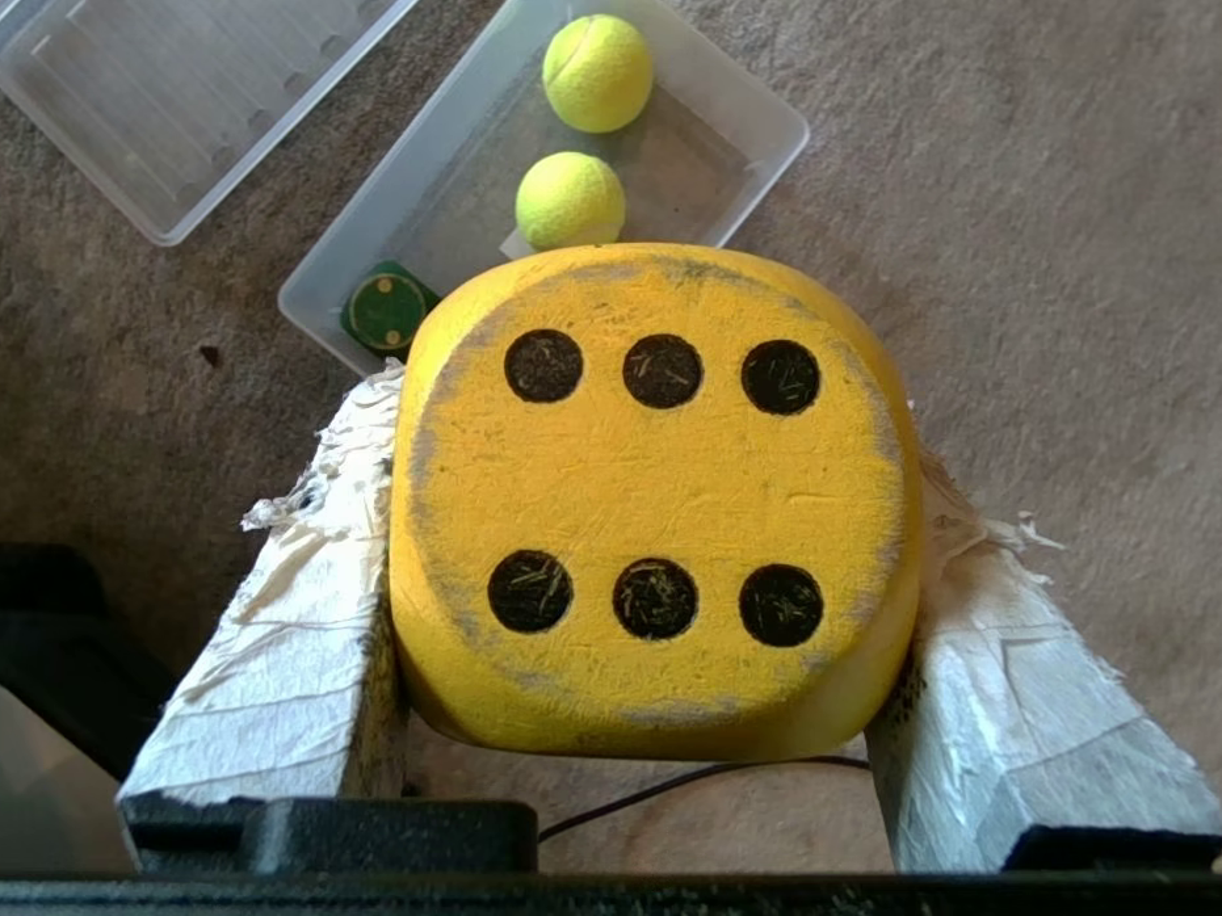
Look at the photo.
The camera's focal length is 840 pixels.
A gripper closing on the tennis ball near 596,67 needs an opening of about 6.3 cm.
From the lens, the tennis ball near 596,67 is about 47.9 cm away.
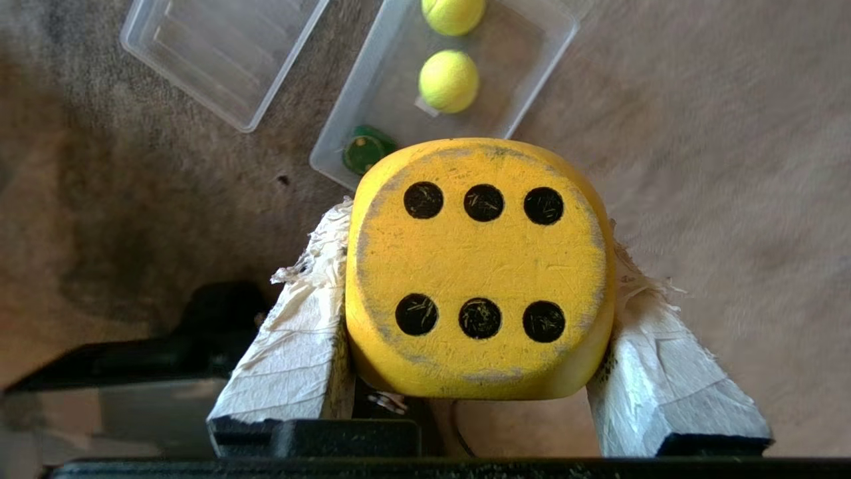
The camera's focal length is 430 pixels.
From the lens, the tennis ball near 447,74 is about 45.8 cm away.
